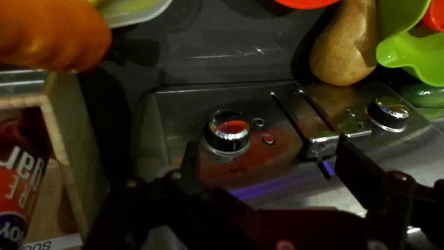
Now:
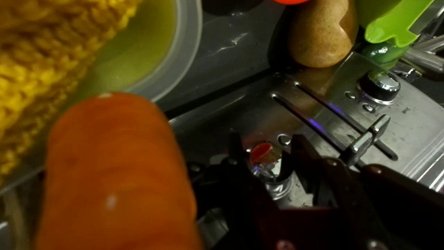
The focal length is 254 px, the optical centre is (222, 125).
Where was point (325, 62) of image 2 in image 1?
[337, 76]
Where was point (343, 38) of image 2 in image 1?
[356, 55]
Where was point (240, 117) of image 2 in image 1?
[236, 95]
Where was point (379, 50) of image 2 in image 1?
[419, 92]
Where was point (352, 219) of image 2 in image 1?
on the gripper
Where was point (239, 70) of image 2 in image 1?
[259, 70]
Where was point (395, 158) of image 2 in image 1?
hidden
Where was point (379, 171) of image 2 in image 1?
on the gripper
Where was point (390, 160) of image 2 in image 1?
hidden
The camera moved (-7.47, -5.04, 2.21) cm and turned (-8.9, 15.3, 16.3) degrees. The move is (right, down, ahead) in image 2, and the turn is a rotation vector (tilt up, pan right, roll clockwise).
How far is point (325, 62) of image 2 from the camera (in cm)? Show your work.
In image 1: (337, 76)
Lens distortion: small
With the camera's turn undone = (337, 76) rotated by (8.9, -15.3, -16.3) degrees = (244, 18)
Shift in x = 244 − 325 = -81 px
Pixels from centre = 244 − 222 = 22 px
Depth = (focal length × move right − pixels from centre × move ahead) / shift = (254 × (-7.47) − 22 × 2.21) / (-81) = (-1897.38 − 48.62) / (-81) = -1946 / (-81) = 24.0 cm
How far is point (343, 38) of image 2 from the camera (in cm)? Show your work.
In image 1: (356, 55)
Lens distortion: small
With the camera's turn undone = (356, 55) rotated by (8.9, -15.3, -16.3) degrees = (256, -6)
Shift in x = 256 − 343 = -87 px
Pixels from centre = 256 − 222 = 34 px
Depth = (focal length × move right − pixels from centre × move ahead) / shift = (254 × (-7.47) − 34 × 2.21) / (-87) = (-1897.38 − 75.14) / (-87) = -1972.52 / (-87) = 22.7 cm
